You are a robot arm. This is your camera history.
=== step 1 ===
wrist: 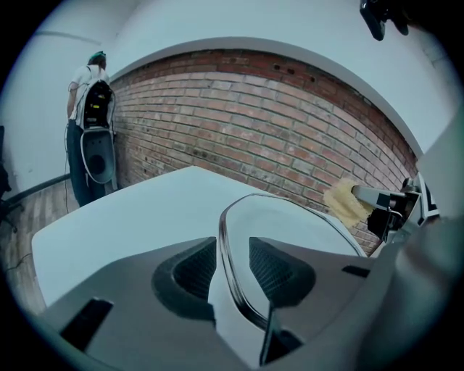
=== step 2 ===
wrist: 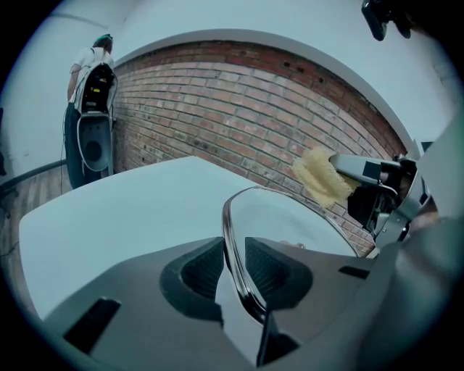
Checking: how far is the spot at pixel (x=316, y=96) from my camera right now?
The spot at pixel (x=316, y=96) sits about 370mm away.
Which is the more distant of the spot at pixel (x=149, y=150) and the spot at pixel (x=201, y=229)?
the spot at pixel (x=149, y=150)
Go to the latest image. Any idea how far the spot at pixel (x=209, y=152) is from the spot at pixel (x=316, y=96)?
Estimated: 641mm.
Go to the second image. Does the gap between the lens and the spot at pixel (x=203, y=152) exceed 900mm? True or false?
false
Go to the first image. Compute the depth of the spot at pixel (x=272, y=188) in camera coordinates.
Looks like 574mm.
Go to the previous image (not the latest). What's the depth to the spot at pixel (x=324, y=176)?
Approximately 481mm.
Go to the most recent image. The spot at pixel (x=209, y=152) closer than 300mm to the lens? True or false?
false
